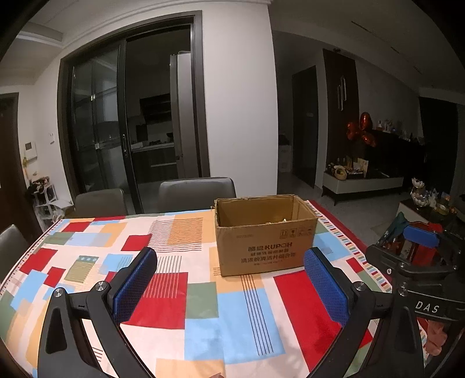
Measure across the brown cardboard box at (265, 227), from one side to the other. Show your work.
Real span: about 20.2 cm
Edge pixels: (263, 196), (270, 271)
Span in pixels = sqrt((270 - 263)^2 + (271 - 196)^2) = 75 px
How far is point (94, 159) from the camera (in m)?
1.37
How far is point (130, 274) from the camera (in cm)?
8.0
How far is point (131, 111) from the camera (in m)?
2.89
